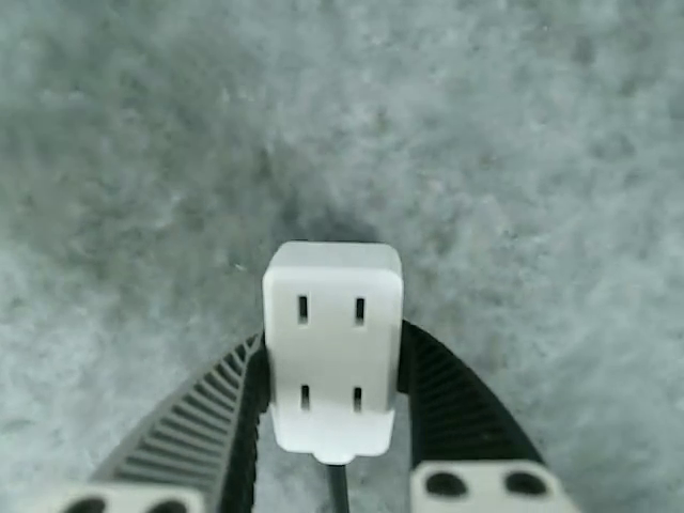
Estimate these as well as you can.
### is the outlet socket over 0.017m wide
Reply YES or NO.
YES.

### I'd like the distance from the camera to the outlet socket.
It's roughly 0.102m from the lens.

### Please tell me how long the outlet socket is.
Probably 0.055m.

